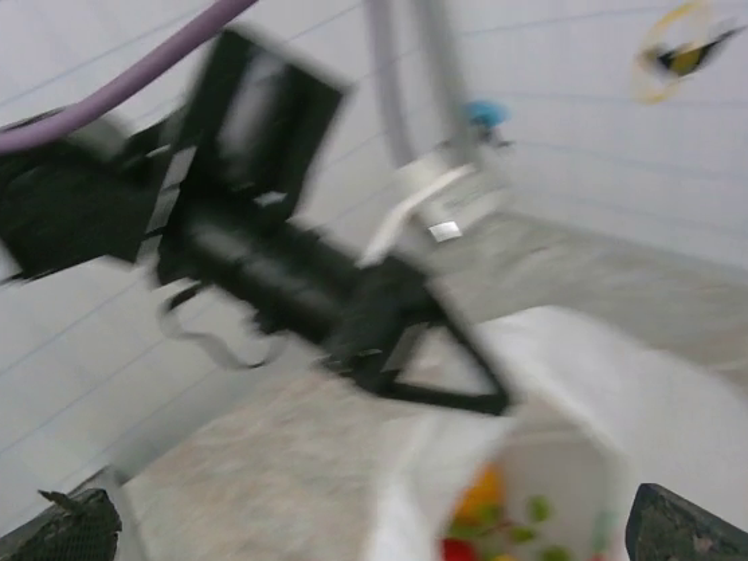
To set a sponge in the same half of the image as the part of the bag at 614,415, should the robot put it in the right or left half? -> right
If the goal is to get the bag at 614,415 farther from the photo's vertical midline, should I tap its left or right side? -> left
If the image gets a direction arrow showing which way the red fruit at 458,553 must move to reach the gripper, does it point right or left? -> left
